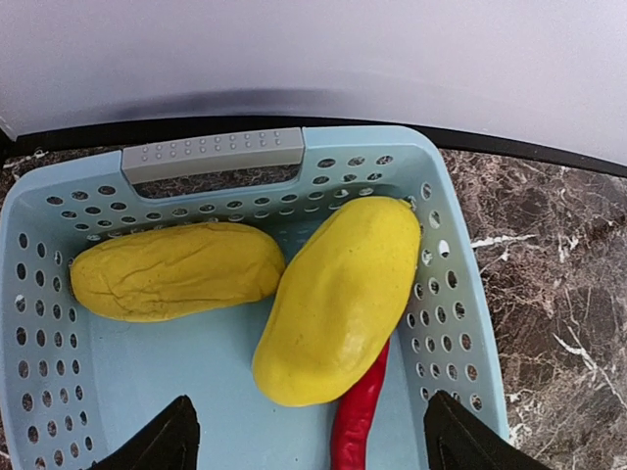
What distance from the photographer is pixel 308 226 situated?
214mm

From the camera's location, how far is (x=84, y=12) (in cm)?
14.0

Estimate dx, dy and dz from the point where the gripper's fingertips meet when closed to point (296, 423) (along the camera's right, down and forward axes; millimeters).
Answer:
(-8, 54, 82)

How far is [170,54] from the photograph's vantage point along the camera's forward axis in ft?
0.619

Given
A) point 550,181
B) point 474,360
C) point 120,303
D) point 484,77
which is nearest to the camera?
point 474,360

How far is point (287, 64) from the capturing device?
211 mm

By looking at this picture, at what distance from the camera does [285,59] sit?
0.207m

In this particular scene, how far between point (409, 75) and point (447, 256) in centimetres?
15.1

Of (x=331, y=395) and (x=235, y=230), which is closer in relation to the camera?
(x=331, y=395)

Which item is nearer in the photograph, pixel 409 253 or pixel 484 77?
pixel 409 253

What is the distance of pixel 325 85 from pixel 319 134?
4.56 inches

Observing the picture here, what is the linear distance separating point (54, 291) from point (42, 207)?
0.046m

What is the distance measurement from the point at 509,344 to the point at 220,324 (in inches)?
8.17

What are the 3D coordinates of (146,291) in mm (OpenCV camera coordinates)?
(-78, 27, 151)

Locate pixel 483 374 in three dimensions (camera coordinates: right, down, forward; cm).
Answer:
(7.7, 6.0, 12.3)

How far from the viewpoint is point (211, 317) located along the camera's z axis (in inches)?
7.37

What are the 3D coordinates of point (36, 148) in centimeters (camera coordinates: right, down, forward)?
(-23.8, -7.8, 22.5)

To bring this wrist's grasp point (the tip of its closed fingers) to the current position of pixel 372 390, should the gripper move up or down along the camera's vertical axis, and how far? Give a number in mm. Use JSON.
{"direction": "down", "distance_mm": 31}

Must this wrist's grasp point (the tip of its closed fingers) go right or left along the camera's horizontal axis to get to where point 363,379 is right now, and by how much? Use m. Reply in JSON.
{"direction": "right", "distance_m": 0.029}

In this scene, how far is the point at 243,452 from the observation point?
165mm

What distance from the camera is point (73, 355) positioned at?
0.487 feet

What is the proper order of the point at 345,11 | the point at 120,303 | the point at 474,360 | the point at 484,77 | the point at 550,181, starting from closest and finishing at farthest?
the point at 474,360
the point at 120,303
the point at 345,11
the point at 484,77
the point at 550,181

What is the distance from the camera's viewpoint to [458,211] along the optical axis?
0.140 m

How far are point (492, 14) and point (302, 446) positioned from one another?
0.298 m

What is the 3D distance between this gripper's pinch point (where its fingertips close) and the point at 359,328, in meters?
0.050

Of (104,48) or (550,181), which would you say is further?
(550,181)

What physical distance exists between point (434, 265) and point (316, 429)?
4.53 inches
